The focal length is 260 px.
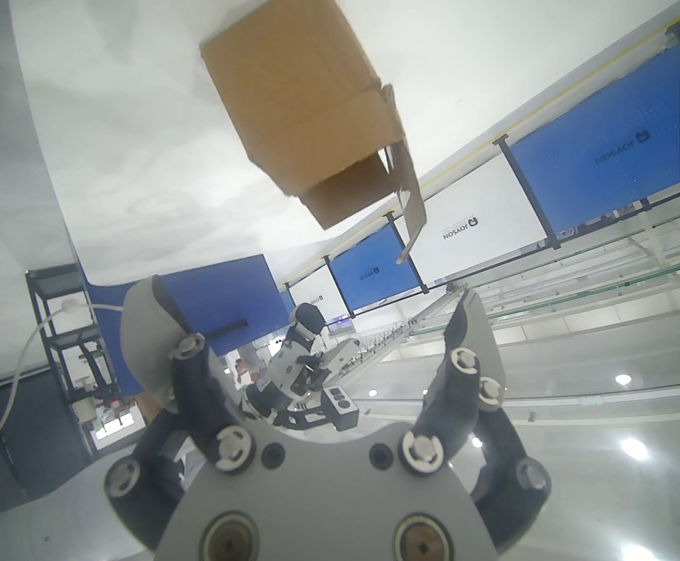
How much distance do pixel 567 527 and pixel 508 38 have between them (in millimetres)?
4820

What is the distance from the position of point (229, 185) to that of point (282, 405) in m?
0.28

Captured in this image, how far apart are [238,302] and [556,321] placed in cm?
581.7

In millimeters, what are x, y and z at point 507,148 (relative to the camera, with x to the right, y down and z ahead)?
(1781, -1321, 2464)

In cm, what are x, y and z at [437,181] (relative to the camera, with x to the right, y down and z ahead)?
(125.3, -115.3, 294.6)

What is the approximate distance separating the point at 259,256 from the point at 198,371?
66.6 cm

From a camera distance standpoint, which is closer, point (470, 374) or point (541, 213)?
point (470, 374)

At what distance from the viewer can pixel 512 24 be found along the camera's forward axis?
22.1 cm

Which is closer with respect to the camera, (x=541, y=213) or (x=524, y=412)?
(x=541, y=213)

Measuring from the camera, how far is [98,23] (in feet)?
0.36

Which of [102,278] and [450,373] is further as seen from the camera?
[102,278]

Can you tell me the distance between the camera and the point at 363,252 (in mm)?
3736

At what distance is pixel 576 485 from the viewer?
2838mm

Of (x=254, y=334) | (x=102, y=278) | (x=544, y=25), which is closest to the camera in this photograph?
(x=544, y=25)

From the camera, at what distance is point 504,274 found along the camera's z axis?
4881mm

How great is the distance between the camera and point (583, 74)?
176.9 centimetres

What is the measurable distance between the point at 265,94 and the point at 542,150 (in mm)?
3213

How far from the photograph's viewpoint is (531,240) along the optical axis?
2.39 meters

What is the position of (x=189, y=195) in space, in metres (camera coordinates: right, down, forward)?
(-0.160, -0.096, 0.284)

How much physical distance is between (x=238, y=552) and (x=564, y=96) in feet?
11.12

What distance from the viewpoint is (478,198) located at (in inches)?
104.38

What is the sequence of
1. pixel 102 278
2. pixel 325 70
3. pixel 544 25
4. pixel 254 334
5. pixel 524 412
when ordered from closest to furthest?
pixel 325 70, pixel 544 25, pixel 102 278, pixel 254 334, pixel 524 412

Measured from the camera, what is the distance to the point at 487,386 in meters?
0.08
